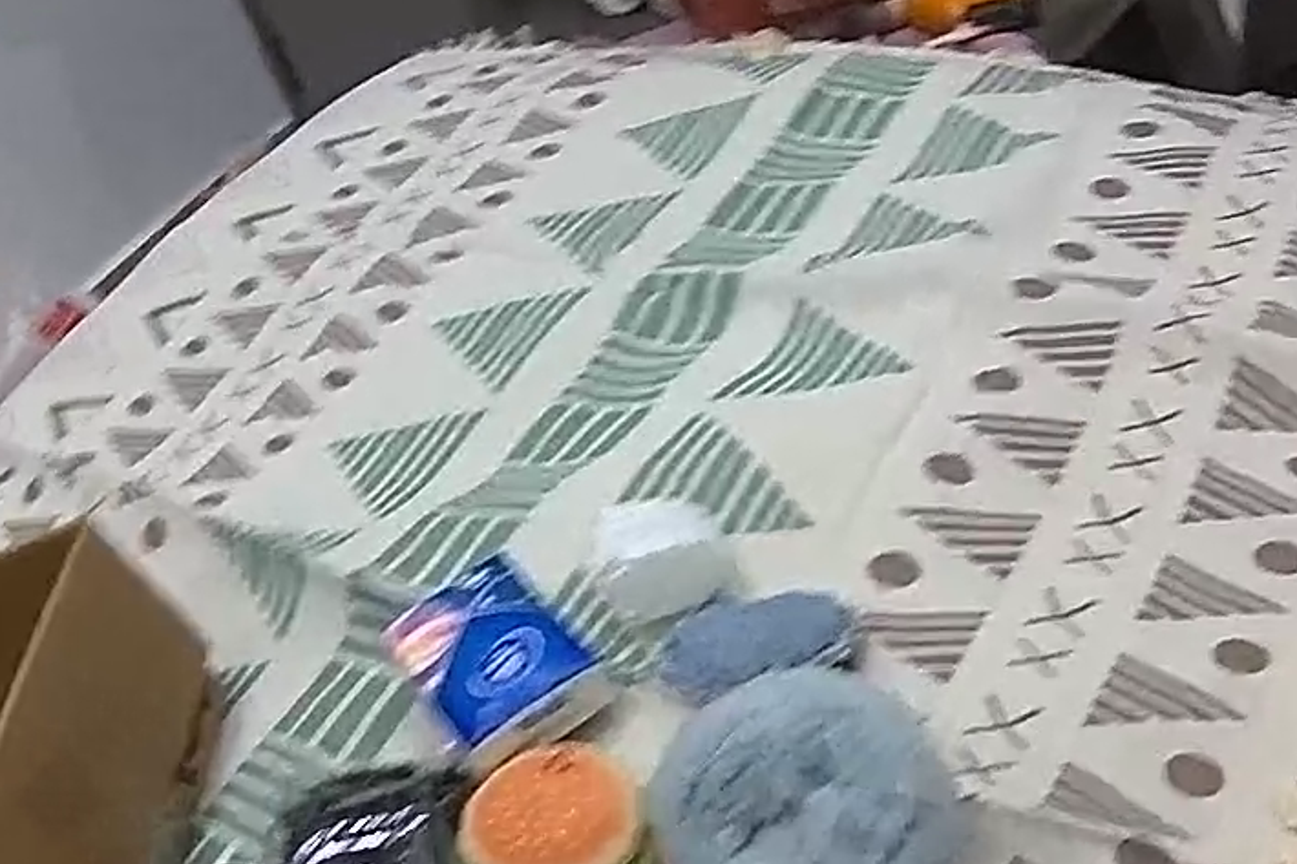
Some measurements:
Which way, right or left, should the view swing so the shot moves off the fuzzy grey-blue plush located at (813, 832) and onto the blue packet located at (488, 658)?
left
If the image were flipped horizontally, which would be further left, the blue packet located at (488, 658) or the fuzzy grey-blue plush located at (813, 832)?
the fuzzy grey-blue plush
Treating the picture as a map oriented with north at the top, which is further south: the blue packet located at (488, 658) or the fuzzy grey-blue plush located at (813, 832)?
the fuzzy grey-blue plush
